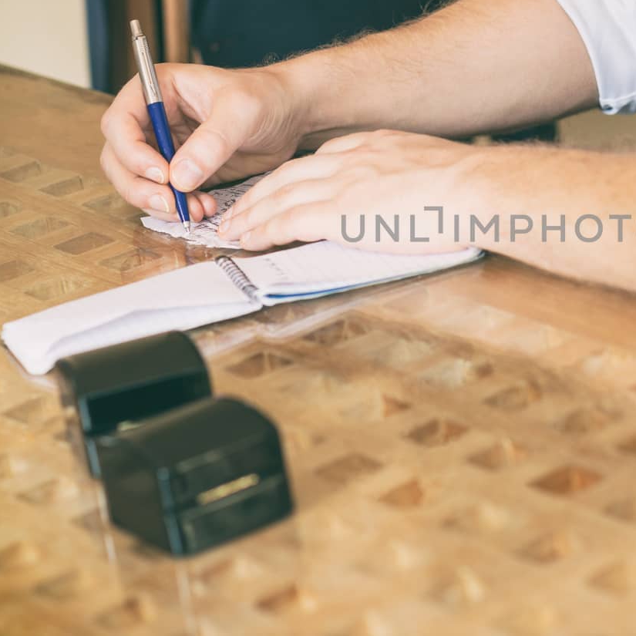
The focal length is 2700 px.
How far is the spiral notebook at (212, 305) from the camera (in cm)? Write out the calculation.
Edge pixels: (24, 368), (477, 250)
Real size ≈ 26.7 cm
Apparent size = √((477 − 24)² + (368 − 250)²) = 468 px
Distance = focal length × real size / apparent size = 2700 × 26.7 / 468 = 154.0 cm
